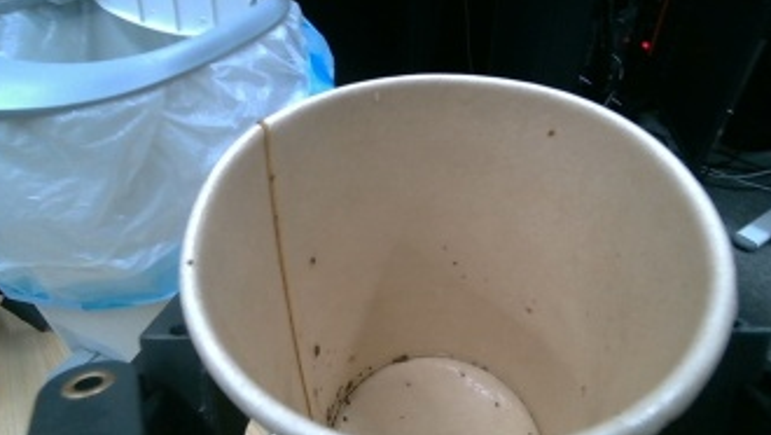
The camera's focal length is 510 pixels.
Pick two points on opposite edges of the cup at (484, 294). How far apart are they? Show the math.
Actual span ~ 6.5 cm
Edge pixels: (183, 294), (734, 294)
Span in pixels = 734 - 183 = 551 px
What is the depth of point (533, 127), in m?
0.09
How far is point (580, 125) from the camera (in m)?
0.08
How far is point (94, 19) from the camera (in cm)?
35.5
